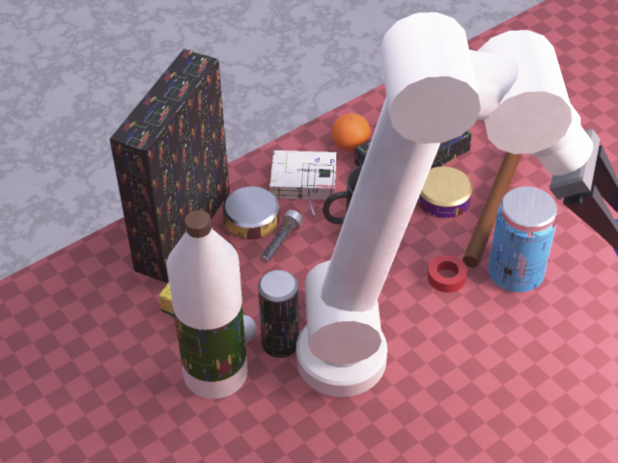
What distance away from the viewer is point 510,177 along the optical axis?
1.794 metres

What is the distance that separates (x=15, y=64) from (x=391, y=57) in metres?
2.261

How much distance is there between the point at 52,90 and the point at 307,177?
1.583 meters

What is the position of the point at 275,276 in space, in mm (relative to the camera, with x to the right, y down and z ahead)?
(-44, 59, 1518)

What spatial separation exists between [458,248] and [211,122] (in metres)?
0.412

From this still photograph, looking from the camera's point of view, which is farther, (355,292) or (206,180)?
(206,180)

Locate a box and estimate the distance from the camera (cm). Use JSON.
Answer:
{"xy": [171, 159], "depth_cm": 156.0}

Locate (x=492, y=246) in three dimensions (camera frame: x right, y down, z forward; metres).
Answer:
(0.262, 0.021, 1.643)

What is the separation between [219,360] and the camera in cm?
148.7

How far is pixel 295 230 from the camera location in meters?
1.746

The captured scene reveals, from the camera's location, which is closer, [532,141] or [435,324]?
[532,141]

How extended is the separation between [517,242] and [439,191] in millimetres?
206

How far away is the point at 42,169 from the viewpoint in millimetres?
2969

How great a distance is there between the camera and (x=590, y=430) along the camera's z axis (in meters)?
1.513

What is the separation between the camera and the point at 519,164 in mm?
1842

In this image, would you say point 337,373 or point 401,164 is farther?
point 337,373

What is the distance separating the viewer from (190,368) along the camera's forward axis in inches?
59.60

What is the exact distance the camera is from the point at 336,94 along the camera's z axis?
315.5 cm

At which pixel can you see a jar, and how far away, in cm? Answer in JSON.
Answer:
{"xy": [522, 238], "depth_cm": 157.5}
